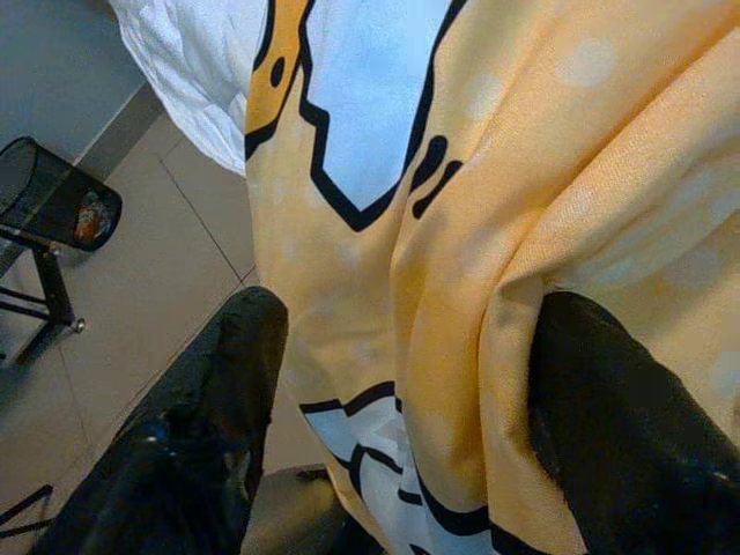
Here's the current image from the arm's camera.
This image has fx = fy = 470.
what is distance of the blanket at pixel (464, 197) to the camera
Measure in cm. 8.9 centimetres
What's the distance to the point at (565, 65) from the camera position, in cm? 8.4 centimetres
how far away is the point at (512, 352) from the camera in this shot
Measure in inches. 3.3 inches
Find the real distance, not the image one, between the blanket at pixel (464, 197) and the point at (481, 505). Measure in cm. 7.0 centimetres
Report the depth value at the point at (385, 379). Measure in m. 0.159 metres
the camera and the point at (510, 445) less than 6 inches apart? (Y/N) Y
